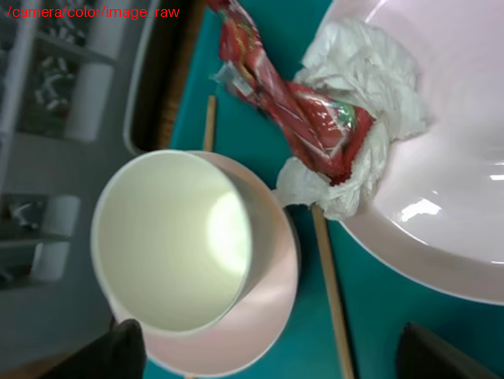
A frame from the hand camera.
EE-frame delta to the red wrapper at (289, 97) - right 0.9 cm, up 4.4 cm and forward 10.6 cm
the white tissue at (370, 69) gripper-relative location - right 4.7 cm, up 5.7 cm and forward 11.1 cm
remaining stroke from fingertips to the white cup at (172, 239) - 10.6 cm
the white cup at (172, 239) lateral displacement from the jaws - left 5.4 cm
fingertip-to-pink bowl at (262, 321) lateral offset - left 0.4 cm
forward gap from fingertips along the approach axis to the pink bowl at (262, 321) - 8.9 cm
